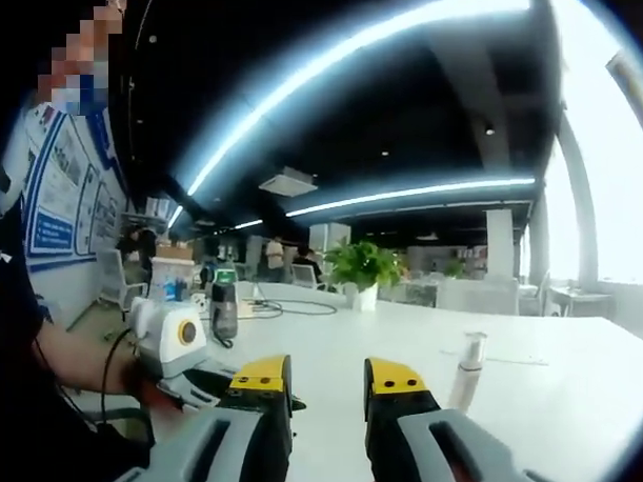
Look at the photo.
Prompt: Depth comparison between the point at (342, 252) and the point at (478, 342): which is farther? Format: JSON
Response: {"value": "point at (342, 252)"}

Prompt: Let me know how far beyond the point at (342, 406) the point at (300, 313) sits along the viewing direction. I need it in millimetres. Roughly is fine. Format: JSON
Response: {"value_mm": 621}

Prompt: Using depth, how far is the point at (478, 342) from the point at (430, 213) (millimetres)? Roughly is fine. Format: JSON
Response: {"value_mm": 5323}

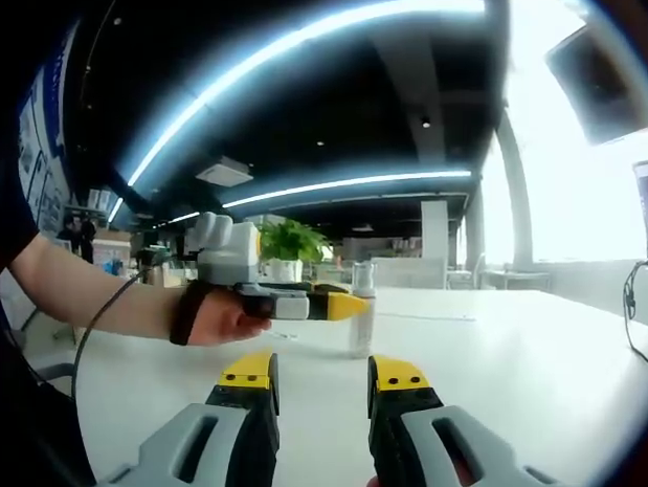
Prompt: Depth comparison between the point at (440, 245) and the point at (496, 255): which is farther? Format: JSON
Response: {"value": "point at (440, 245)"}

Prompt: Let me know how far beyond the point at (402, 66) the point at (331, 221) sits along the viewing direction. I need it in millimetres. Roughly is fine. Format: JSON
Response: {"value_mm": 3831}

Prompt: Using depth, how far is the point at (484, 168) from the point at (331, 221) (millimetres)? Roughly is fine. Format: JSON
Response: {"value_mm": 3687}

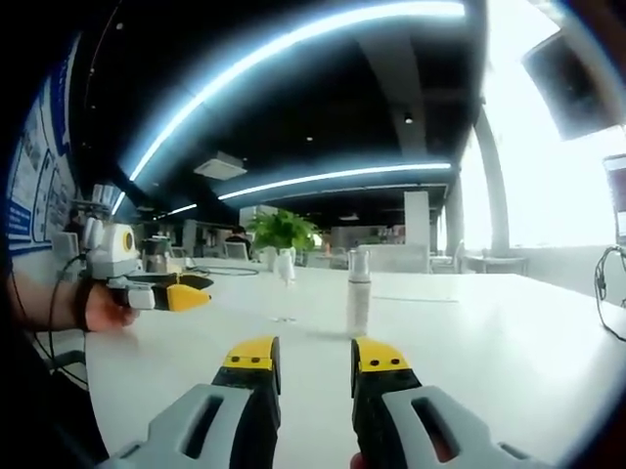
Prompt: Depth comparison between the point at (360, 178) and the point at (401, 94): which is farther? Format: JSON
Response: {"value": "point at (360, 178)"}

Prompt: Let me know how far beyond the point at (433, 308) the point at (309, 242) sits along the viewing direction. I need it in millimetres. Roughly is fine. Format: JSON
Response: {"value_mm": 638}

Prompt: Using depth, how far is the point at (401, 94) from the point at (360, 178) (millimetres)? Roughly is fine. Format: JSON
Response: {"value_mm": 2478}

